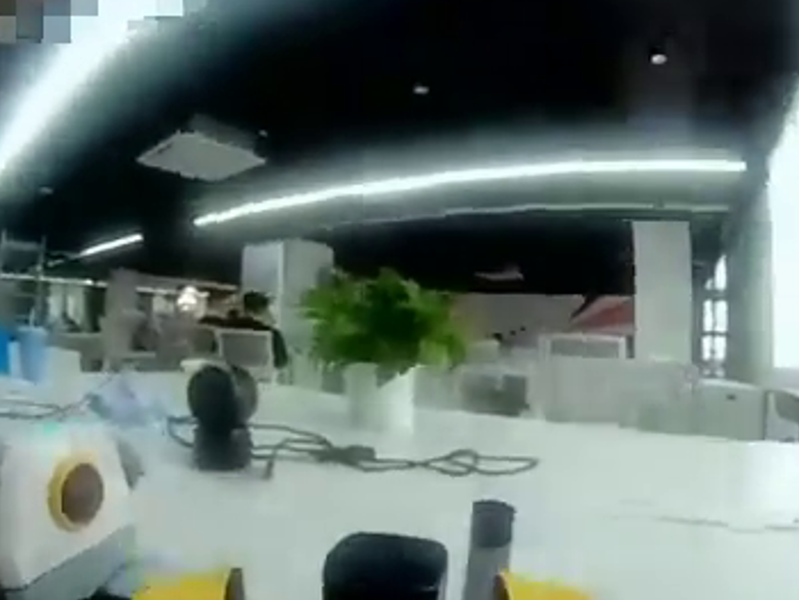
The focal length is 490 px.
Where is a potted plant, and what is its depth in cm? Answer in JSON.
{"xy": [386, 325], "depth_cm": 89.8}
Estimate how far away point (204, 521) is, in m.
0.409
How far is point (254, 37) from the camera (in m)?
2.379
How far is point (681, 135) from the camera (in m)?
2.953
